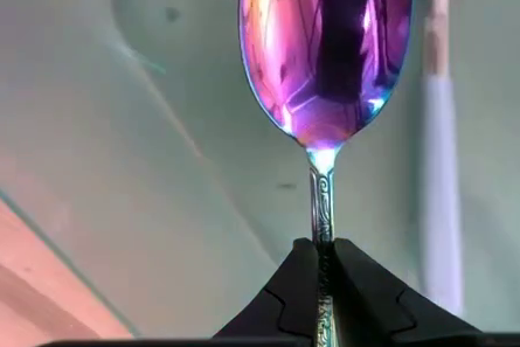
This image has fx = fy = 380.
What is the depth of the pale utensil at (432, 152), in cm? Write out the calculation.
Physical size ≈ 1.2 cm
Edge pixels: (420, 153), (455, 152)
Apparent size = sqrt((455 - 420)^2 + (153 - 152)^2) = 35 px
Distance = focal length * physical size / apparent size = 380 * 1.2 / 35 = 13.0 cm
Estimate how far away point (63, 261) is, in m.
0.16
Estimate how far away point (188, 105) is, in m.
0.13
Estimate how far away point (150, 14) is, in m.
0.12
